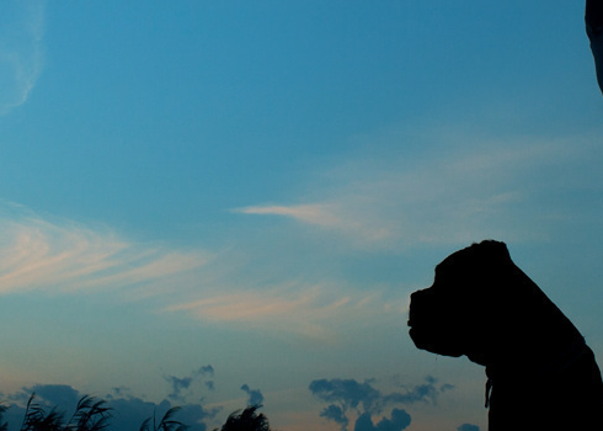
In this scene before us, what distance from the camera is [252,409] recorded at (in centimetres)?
1270

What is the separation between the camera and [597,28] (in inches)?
138

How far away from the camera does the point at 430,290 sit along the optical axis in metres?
3.48

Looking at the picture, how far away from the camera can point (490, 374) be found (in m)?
3.48

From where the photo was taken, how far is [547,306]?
3390 millimetres

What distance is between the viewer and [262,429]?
40.9 feet
